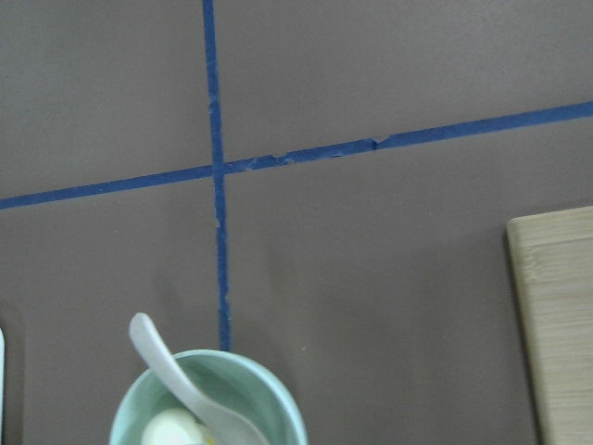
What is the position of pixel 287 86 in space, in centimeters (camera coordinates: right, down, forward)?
(-0.8, -10.9, 34.7)

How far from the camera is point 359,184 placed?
0.322 meters

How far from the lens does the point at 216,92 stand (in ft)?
1.192

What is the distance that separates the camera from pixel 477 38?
31.2cm

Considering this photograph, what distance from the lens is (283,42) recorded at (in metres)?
0.352

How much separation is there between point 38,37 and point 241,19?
0.218 meters

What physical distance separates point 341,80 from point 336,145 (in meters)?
0.052

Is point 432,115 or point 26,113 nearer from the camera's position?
point 432,115

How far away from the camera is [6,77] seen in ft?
1.409

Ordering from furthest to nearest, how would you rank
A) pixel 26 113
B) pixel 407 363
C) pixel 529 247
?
pixel 26 113 → pixel 407 363 → pixel 529 247

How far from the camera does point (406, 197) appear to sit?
311 mm

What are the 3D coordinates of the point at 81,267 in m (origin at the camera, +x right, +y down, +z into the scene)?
(-0.191, 0.041, 0.379)

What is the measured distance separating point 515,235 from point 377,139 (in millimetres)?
117

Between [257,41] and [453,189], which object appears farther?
[257,41]

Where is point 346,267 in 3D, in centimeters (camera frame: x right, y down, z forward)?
(3.6, 3.4, 31.7)

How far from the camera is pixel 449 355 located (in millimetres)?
291

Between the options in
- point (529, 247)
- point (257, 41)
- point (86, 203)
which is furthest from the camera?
point (86, 203)

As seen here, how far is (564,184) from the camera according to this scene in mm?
285

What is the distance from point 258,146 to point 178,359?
0.563 feet

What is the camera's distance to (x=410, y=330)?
11.80 inches

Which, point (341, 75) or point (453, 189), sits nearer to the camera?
point (453, 189)

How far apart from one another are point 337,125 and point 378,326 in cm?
15.4

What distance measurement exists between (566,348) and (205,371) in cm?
23.1
